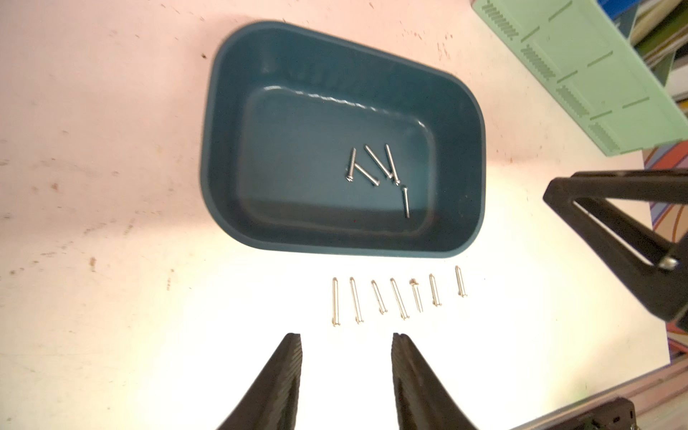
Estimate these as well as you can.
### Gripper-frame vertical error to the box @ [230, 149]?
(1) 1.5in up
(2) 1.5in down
1

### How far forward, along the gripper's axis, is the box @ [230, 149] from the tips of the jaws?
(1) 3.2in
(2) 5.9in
2

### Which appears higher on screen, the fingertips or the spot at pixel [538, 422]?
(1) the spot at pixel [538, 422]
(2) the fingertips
2

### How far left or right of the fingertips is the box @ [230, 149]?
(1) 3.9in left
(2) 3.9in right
1

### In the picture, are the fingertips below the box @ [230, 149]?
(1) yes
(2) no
1

